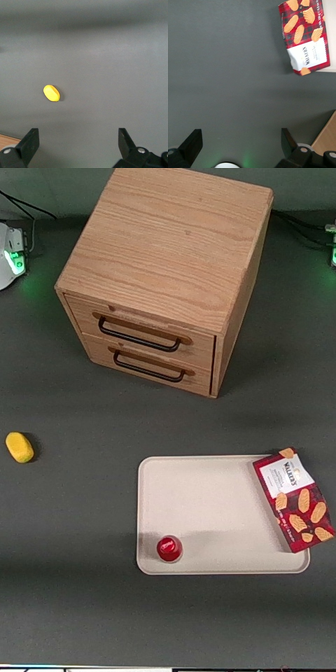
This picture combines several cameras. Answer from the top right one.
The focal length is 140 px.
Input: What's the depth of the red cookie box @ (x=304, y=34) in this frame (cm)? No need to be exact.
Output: 38 centimeters
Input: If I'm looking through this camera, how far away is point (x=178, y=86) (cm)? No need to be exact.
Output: 53 centimeters
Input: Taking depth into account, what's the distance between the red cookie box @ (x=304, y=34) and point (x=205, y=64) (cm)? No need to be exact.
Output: 34 centimeters
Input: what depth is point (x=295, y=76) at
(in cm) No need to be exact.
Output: 48 centimeters
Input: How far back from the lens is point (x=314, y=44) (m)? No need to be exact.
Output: 0.39 meters
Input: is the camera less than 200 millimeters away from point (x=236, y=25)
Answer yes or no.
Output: no
